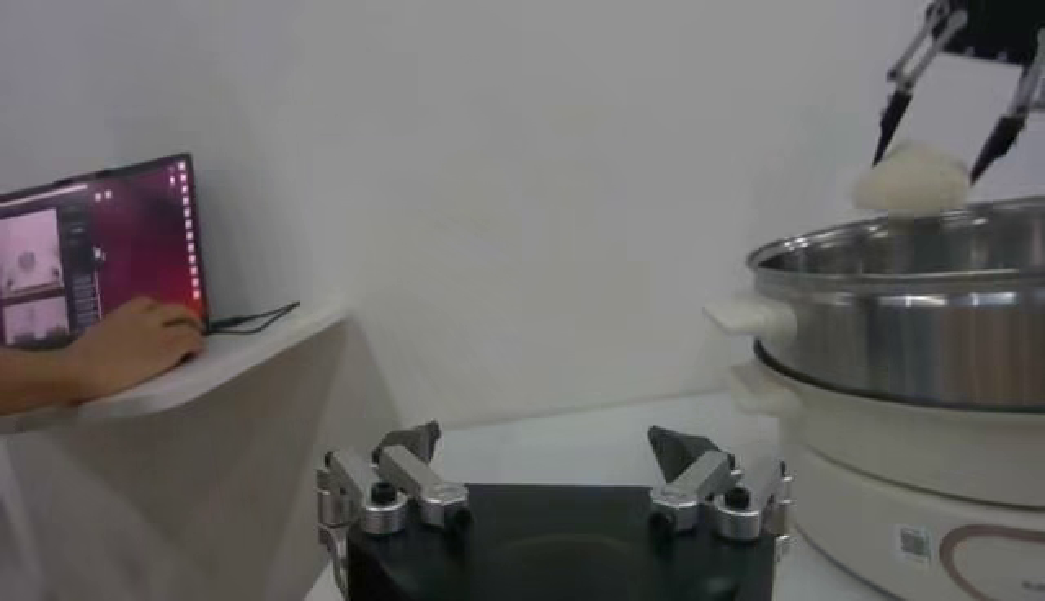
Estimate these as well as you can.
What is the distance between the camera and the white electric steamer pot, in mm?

Roughly 294 millimeters from the viewpoint.

